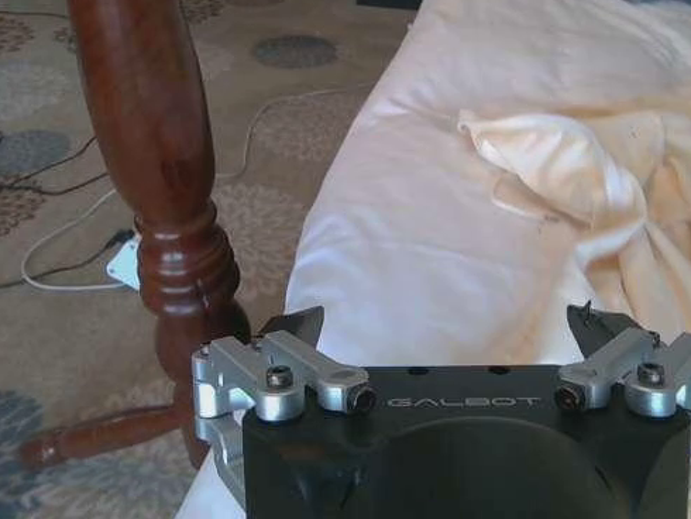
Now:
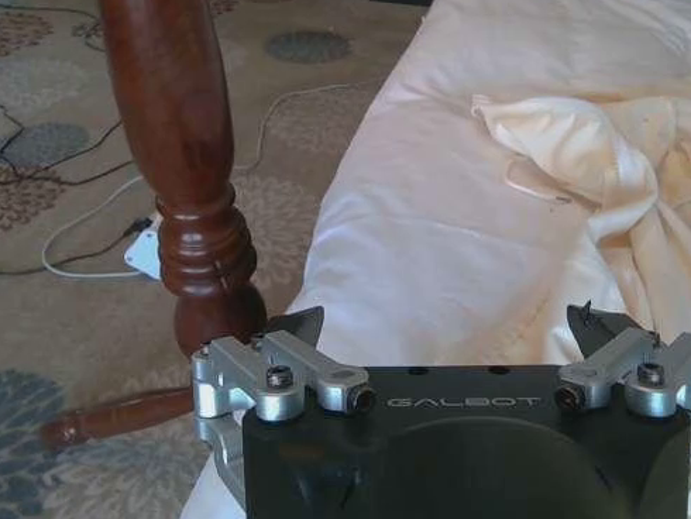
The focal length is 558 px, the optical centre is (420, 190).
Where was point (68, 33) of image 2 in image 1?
[50, 38]
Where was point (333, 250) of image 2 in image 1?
[315, 276]
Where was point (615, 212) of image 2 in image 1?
[604, 234]
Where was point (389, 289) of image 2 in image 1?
[373, 319]
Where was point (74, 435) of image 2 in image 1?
[53, 454]
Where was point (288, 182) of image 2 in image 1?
[274, 190]
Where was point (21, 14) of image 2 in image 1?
[2, 19]
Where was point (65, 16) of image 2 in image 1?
[47, 20]
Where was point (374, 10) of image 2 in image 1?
[361, 14]
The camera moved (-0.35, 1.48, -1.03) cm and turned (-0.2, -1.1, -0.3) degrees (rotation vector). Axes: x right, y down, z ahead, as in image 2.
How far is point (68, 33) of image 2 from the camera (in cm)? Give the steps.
In image 1: (50, 38)
Lens distortion: small
With the camera's turn undone = (50, 38) rotated by (0.2, 1.1, 0.3) degrees = (66, 36)
Parallax in y = 36 − 33 = 3 px, too small to triangulate
Depth by eye ≈ 223.3 cm
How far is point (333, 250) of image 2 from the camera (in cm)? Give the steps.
In image 1: (315, 276)
Lens distortion: small
With the camera's turn undone = (315, 276) rotated by (0.2, 1.1, 0.3) degrees = (326, 273)
Parallax in y = 273 − 250 = 23 px
Pixels from centre = 273 − 190 = 83 px
Depth = (focal length × move down − pixels from centre × move ahead) ÷ parallax = (558 × 1.48 − 83 × (-1.03)) ÷ 23 = (825.84 − (-85.49)) ÷ 23 = 911.33 ÷ 23 = 39.6 cm
